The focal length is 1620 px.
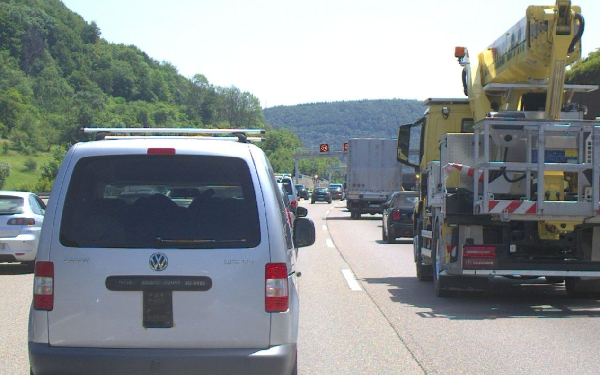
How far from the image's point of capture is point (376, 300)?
847 inches

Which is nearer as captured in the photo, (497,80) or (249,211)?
(249,211)

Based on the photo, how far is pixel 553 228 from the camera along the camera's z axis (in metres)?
21.6

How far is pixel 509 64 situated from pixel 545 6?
5.25 meters

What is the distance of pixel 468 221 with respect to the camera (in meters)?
20.6

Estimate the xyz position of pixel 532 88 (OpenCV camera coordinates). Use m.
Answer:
(3.01, -1.27, 21.06)

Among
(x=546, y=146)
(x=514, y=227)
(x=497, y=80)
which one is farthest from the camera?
(x=497, y=80)

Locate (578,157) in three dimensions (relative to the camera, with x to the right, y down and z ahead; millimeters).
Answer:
(3387, -364, 19759)

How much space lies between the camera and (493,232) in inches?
827

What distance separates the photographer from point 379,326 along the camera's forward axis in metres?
17.6

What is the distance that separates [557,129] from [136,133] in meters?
9.27

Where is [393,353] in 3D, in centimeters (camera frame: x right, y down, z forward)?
(85, 150, 1471)

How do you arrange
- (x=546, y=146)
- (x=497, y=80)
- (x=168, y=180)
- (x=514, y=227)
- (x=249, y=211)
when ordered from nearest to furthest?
(x=249, y=211)
(x=168, y=180)
(x=546, y=146)
(x=514, y=227)
(x=497, y=80)

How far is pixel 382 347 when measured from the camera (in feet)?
49.8

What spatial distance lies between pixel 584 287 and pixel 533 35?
11.6 feet

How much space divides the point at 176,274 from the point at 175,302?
194 millimetres

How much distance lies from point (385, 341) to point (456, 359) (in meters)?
1.72

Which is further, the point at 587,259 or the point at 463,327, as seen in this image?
the point at 587,259

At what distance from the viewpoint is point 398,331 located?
17.1 meters

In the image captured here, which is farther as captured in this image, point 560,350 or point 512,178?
point 512,178

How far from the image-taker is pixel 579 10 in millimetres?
19452

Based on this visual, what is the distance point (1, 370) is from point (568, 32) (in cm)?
912

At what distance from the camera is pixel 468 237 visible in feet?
68.7
